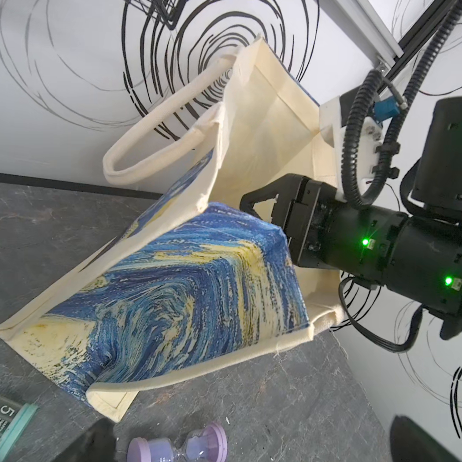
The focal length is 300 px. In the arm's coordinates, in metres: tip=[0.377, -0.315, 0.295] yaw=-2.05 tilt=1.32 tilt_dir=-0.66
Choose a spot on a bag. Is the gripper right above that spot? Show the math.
Bag: pixel (197, 288)
Where the gripper would land: below the picture
Offset right in the picture: about 0.016 m
Offset up in the picture: about 0.125 m
Picture right, in the arm's axes = (cos(yaw), sin(yaw)) = (cos(-2.05), sin(-2.05)) = (-0.461, -0.887)
Picture up, in the arm's axes = (-sin(yaw), cos(yaw)) = (0.887, -0.461)
Move = offset right * picture right + offset up * picture up = 0.016 * (-0.461, -0.887) + 0.125 * (0.887, -0.461) = (0.103, -0.072) m
Goal = tip + move = (0.377, -0.315) + (0.103, -0.072) = (0.480, -0.387) m
Length of the move = sqrt(0.103^2 + (-0.072)^2) = 0.126 m
Lined up (within 0.02 m)? 0.126 >= 0.02, so no
